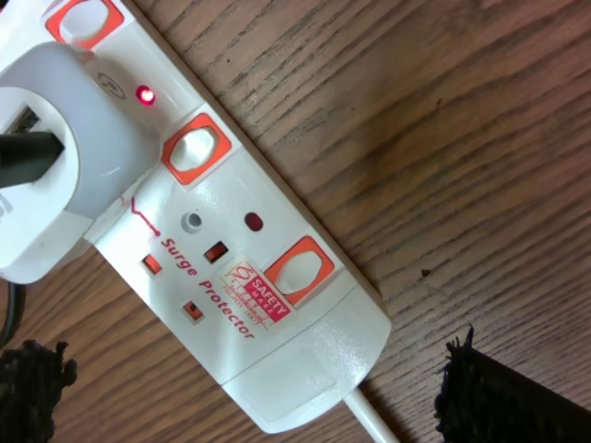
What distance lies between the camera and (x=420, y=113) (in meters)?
0.15

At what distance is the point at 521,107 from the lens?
0.472 ft

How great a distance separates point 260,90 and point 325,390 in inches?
4.43

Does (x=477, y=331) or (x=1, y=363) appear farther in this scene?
(x=477, y=331)

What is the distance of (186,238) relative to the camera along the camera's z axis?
0.14 metres

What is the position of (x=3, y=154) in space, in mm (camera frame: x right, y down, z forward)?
(-64, -15, 81)

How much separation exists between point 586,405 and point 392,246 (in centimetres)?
10.0

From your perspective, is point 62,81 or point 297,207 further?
point 297,207

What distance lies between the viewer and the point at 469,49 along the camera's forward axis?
0.460ft

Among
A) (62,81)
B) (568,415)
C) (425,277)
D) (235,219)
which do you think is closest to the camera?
(568,415)

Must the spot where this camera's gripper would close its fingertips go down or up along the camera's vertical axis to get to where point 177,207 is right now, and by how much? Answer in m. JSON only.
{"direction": "up", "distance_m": 0.039}

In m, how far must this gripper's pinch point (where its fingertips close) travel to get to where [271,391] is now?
0.06

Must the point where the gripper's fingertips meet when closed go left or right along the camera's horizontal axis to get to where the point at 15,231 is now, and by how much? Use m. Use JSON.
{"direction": "left", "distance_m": 0.068}

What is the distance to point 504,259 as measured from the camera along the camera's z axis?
0.16 meters

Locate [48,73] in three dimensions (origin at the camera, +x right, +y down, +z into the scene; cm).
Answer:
(-6.3, -3.8, 9.5)

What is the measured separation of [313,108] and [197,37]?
50mm

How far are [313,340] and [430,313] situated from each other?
5.2 centimetres

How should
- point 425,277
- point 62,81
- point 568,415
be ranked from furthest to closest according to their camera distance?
point 425,277 > point 62,81 > point 568,415

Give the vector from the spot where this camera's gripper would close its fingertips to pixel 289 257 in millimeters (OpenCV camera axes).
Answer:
(8, -22, 44)

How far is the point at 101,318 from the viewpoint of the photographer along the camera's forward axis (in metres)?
0.18

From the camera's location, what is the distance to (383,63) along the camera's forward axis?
0.469 feet

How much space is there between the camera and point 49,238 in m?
0.11

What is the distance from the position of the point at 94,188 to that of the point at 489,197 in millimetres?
134

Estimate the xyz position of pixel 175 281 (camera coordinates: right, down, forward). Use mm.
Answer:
(-43, 22, 141)

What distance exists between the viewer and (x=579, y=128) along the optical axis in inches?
5.69

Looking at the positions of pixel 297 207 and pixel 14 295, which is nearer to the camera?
pixel 297 207
